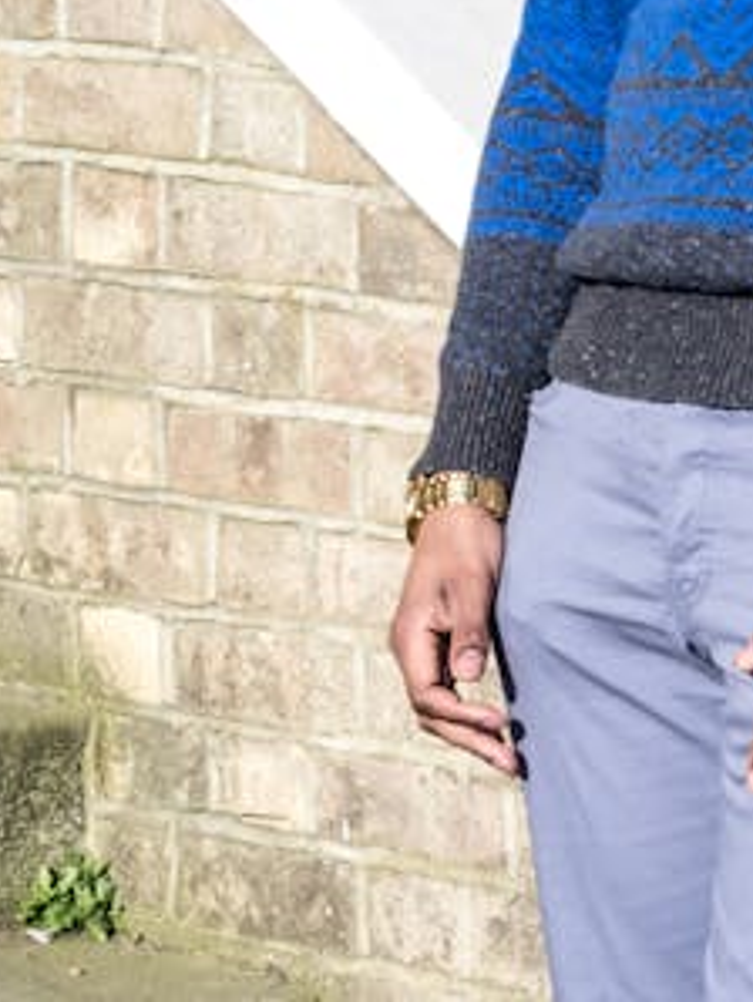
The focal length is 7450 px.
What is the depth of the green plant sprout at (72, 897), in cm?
784.8
